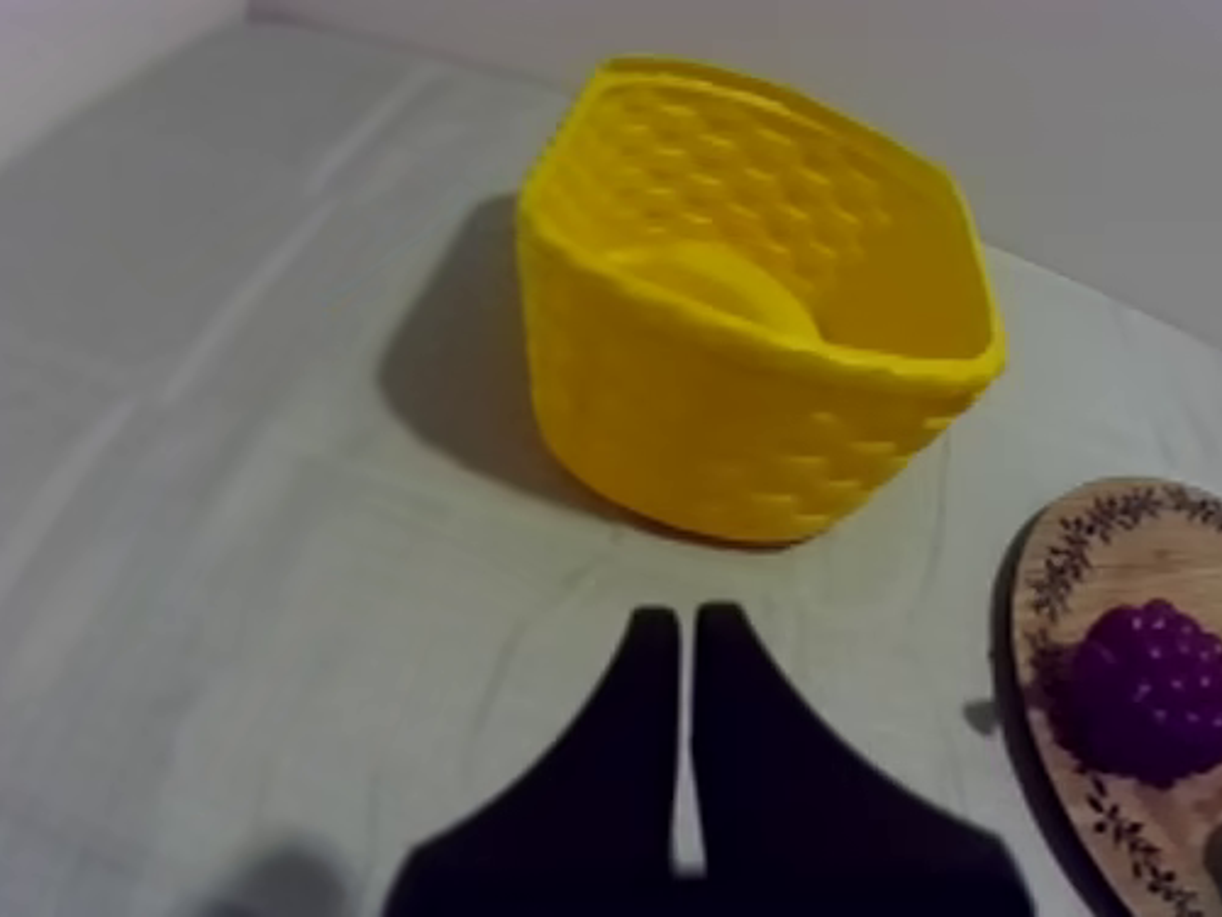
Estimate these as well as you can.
Question: how wide the yellow basket is? Reply in plain English.
Answer: The true width of the yellow basket is 6.8 inches.

Question: Give an estimate of the distance between the yellow basket at (x=728, y=418) and the wooden board at (x=1137, y=540). Reply in plain English.
Answer: Measured in 3D, the distance from the yellow basket at (x=728, y=418) to the wooden board at (x=1137, y=540) is 10.8 inches.

